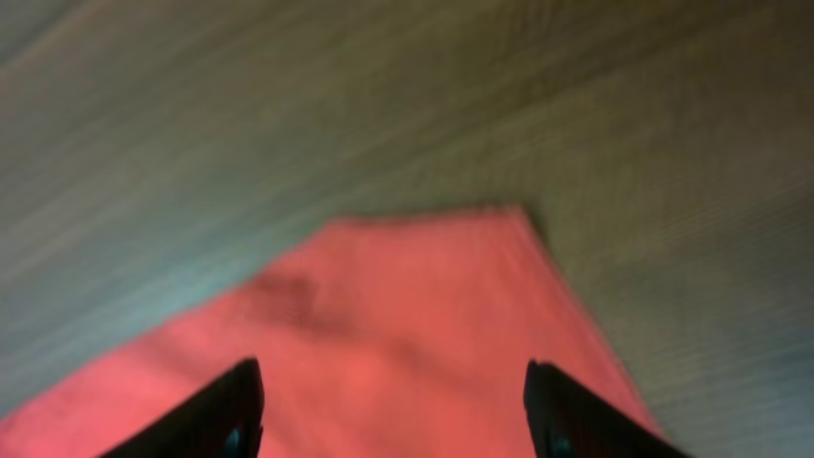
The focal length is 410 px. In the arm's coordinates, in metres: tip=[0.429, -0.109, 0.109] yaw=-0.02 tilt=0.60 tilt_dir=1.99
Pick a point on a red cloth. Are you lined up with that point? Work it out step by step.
Red cloth: at (394, 322)
Spot straight below the gripper: (468, 324)
Gap right in the picture ≈ -0.038 m
Gap up in the picture ≈ 0.000 m
Picture right, in the arm's axes = (cos(yaw), sin(yaw)) = (cos(-0.02), sin(-0.02)) = (1.000, -0.020)
Picture up, in the arm's axes = (-sin(yaw), cos(yaw)) = (0.020, 1.000)
Move = gap right × picture right + gap up × picture up = -0.038 × (1.000, -0.020) + 0.000 × (0.020, 1.000) = (-0.038, 0.001) m
Target = tip + move = (0.429, -0.109) + (-0.038, 0.001) = (0.391, -0.108) m
Length of the move = √((-0.038)² + 0.001²) = 0.038 m
Lined up (within 0.02 m)? 0.038 ≥ 0.02, so no
